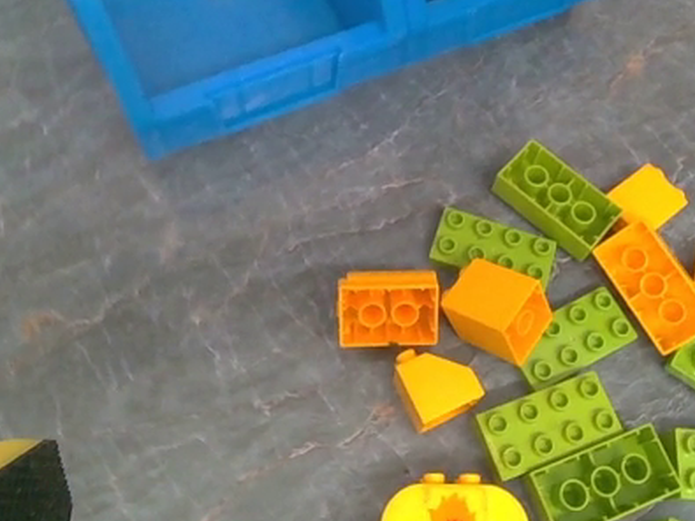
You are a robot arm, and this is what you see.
Prompt: Which is closer: the blue container, the orange lego @ (637, 261)?
Response: The orange lego

Prompt: What's the real length of the green lego @ (544, 426), longest dimension (cm)?
Response: Approximately 6.4 centimetres

Prompt: What would you say the width of the green lego @ (544, 426) is (cm)?
Response: Approximately 3.0 centimetres

Prompt: From end to end, how long is the orange lego @ (637, 261) (cm)?
Response: Approximately 6.4 centimetres

Prompt: Tell me if the orange lego @ (637, 261) would slide into a 7 centimetres opening without touching the sides. Answer yes or no.
Response: Yes

